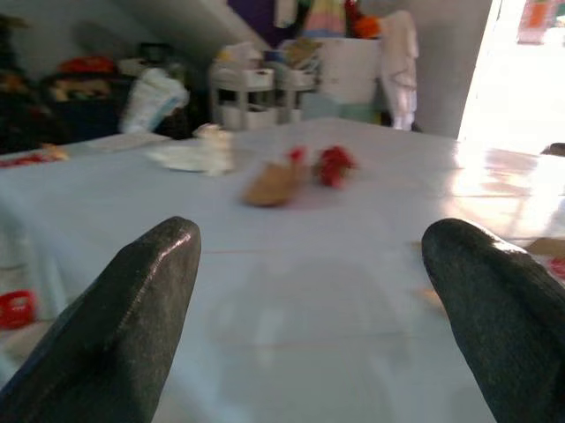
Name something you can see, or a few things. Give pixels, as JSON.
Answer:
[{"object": "brown scrap", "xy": [273, 185]}]

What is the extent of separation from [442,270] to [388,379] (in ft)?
0.464

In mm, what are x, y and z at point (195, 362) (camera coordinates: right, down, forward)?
(-52, 92, 211)

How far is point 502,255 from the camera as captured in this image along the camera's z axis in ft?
0.249

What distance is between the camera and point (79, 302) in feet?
0.215

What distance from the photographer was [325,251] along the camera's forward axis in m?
0.330

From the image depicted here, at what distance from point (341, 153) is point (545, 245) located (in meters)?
0.251

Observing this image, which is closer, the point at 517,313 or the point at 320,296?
the point at 517,313

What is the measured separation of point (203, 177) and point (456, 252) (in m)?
0.435

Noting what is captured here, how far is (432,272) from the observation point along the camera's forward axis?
0.333ft

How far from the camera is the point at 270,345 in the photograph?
0.740 feet

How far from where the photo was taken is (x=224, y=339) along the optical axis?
8.99 inches

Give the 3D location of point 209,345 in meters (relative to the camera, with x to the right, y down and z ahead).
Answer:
(-0.046, 0.086, 0.223)

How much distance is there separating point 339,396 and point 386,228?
0.216 meters

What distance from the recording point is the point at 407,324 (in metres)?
0.247

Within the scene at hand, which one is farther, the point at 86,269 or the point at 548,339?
the point at 86,269

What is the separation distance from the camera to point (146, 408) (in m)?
0.069

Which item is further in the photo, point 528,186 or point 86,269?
point 528,186
